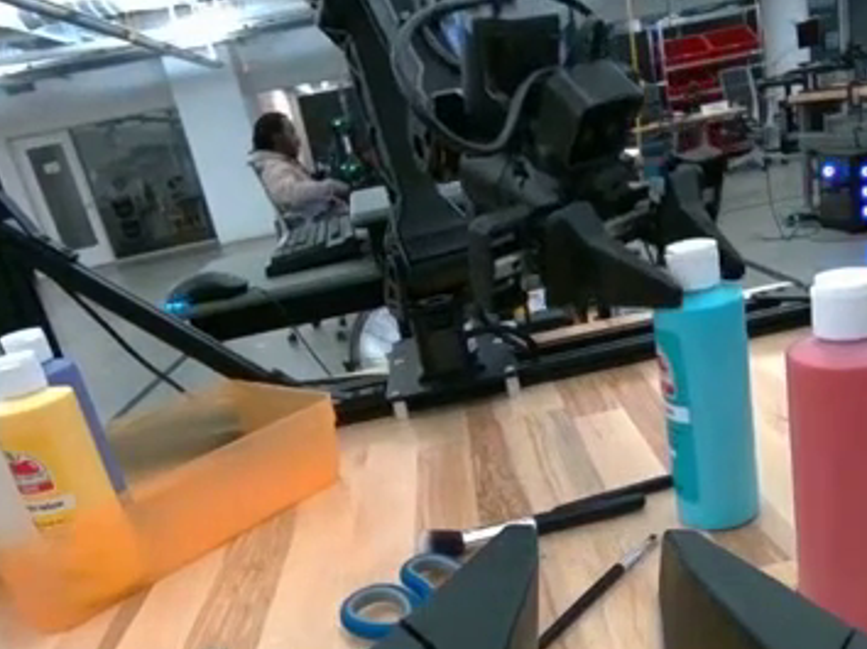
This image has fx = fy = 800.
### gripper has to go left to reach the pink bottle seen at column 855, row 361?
nope

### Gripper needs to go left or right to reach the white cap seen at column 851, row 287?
right

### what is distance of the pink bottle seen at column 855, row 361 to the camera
29.8 cm

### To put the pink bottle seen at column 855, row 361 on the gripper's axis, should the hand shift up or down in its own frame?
down

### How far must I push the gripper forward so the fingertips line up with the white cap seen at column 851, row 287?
20.2 cm

